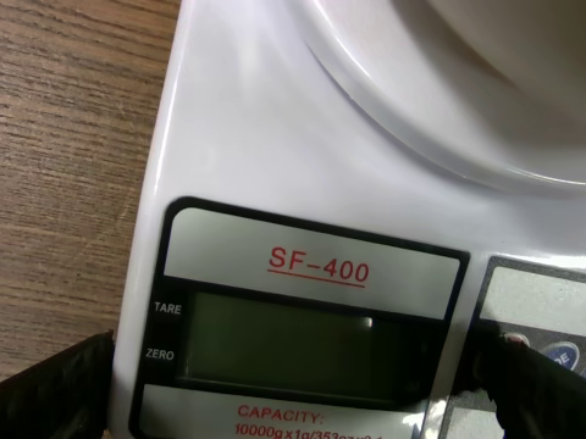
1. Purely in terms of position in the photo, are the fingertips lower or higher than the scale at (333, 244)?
lower
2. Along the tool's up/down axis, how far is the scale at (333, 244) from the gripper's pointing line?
up by 2.9 cm
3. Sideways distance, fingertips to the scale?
right by 0.6 cm
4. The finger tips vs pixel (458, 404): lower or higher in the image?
higher
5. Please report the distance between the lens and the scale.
approx. 8.6 cm
